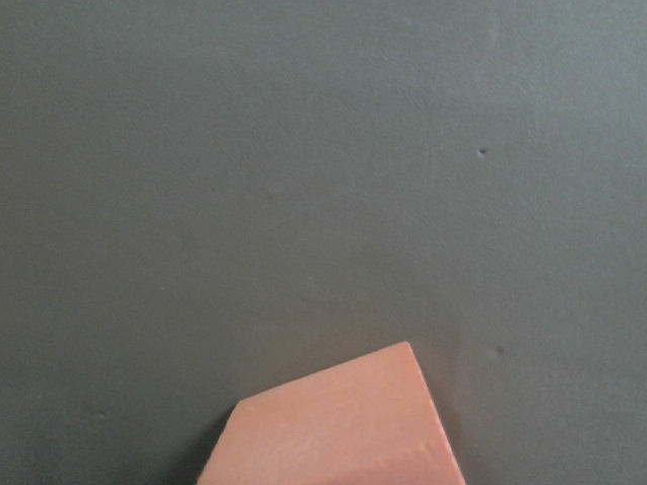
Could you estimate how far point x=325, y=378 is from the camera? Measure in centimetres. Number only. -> 15.2
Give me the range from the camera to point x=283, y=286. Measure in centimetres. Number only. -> 15.6
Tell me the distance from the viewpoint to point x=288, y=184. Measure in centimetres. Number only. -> 15.2
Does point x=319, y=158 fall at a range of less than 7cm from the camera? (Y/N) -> N
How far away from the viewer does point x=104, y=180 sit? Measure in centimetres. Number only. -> 15.5
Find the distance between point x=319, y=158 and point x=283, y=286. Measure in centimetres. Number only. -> 4.3
